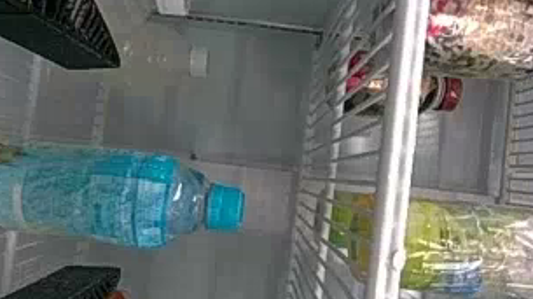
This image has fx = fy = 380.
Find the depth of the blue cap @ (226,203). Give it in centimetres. approximately 25.0 cm
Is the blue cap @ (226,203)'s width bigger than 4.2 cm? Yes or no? no
